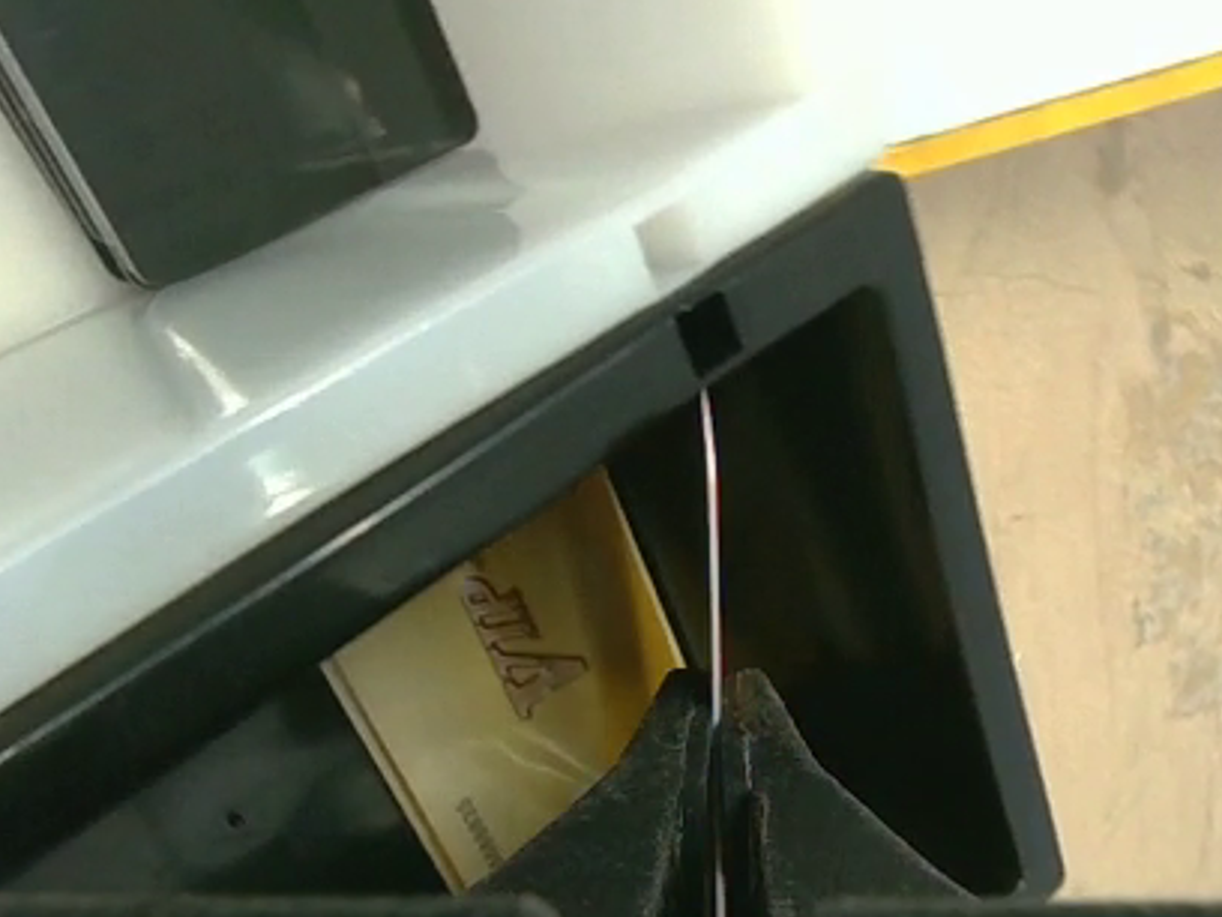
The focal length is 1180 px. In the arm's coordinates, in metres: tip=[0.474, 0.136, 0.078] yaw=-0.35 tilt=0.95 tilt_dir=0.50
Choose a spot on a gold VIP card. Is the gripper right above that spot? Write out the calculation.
Gold VIP card: at (507, 684)
Spot straight below the gripper: (486, 606)
Offset right in the image ~ 0.004 m
Offset up in the image ~ -0.014 m
Image right, in the arm's axes = (cos(yaw), sin(yaw)) = (cos(-0.35), sin(-0.35)) = (0.939, -0.343)
Image up, in the arm's axes = (-sin(yaw), cos(yaw)) = (0.343, 0.939)
Move = offset right * image right + offset up * image up = 0.004 * (0.939, -0.343) + (-0.014) * (0.343, 0.939) = (-0.001, -0.015) m
New position = tip + move = (0.474, 0.136) + (-0.001, -0.015) = (0.473, 0.121) m
Length of the move = sqrt((-0.001)**2 + (-0.015)**2) = 0.015 m
Lined up (within 0.02 m)? 0.015 < 0.02, so yes
